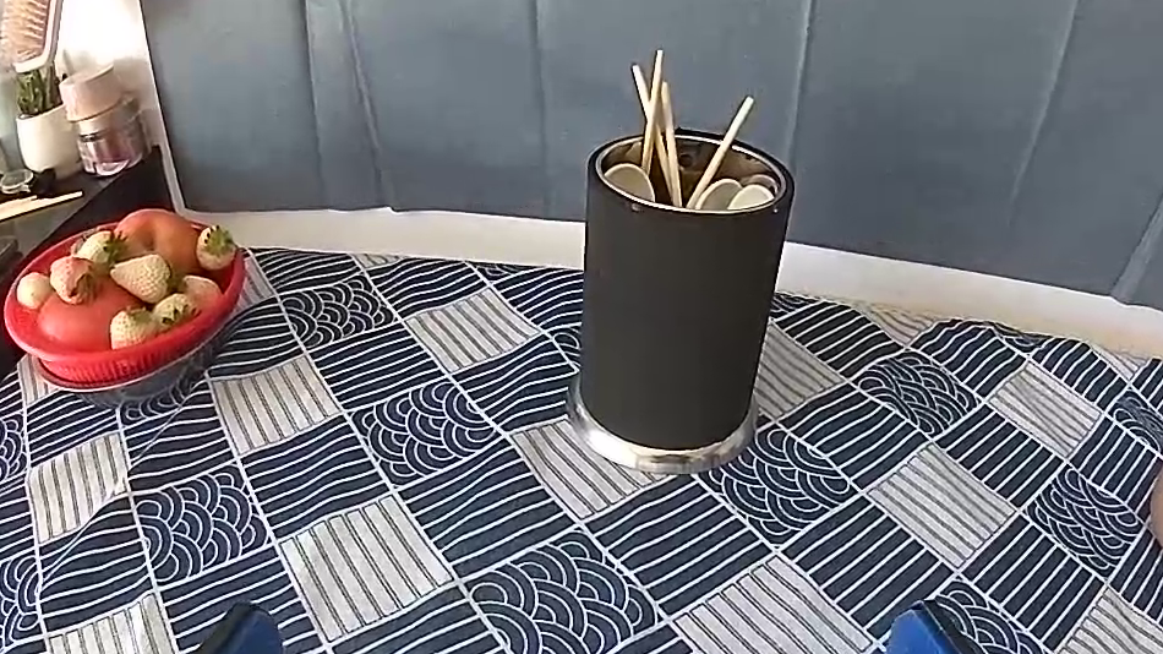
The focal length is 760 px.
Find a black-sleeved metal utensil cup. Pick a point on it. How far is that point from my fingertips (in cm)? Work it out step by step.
Where the fingertips would meet: pixel (578, 592), depth ≈ 13.1 cm
Black-sleeved metal utensil cup: pixel (675, 282), depth ≈ 35.9 cm
Ahead = object depth - fingertip depth = 35.9 - 13.1 = 22.8 cm
Right of the fingertips ≈ 4.6 cm
Down from the fingertips ≈ -8.9 cm
Straight-line distance = √(ahead² + right² + down²) = √(22.8² + 4.6² + (-8.9)²) = 24.9 cm
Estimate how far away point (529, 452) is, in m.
0.44
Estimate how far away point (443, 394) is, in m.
0.48
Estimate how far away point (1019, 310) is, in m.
0.60
